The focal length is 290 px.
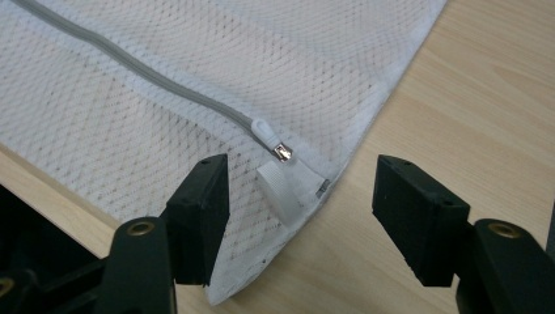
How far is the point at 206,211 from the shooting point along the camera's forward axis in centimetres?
7.0

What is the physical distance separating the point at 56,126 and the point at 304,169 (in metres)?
0.150

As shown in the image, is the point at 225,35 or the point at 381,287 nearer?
the point at 381,287

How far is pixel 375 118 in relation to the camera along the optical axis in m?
0.188

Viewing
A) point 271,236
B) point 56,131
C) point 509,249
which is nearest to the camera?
point 509,249

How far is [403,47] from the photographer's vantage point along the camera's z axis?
0.213 m

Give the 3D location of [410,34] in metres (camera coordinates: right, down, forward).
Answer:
(0.104, -0.095, 0.220)

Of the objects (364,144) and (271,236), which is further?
(364,144)

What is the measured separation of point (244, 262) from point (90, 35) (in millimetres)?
190

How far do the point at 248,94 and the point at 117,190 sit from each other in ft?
0.311

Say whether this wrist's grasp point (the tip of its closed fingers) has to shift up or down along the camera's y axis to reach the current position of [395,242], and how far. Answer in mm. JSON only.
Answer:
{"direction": "down", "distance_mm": 19}

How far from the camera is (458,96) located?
0.658ft

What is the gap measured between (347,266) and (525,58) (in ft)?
0.718

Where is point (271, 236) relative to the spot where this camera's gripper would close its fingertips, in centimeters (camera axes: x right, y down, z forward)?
(-1.2, 3.3, 3.0)

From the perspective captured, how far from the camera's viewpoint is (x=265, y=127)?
15.7 centimetres

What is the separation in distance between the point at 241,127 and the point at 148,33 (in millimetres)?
110

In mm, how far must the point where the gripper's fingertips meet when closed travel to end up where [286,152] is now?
47

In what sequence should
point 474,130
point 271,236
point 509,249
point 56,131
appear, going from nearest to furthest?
point 509,249 < point 271,236 < point 56,131 < point 474,130

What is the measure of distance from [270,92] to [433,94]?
0.116m

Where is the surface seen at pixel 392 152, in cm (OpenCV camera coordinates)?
(7.2, -0.3, 17.9)

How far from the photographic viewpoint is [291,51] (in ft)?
0.671

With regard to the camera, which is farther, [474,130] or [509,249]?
[474,130]

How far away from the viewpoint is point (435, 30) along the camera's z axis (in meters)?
0.226

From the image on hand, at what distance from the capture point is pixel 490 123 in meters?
0.192

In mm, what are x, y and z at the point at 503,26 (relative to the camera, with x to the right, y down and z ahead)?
(187, -108, 234)

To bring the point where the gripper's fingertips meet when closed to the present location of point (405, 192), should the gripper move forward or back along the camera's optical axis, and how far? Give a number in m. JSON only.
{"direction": "back", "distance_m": 0.032}

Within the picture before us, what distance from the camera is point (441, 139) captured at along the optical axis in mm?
185
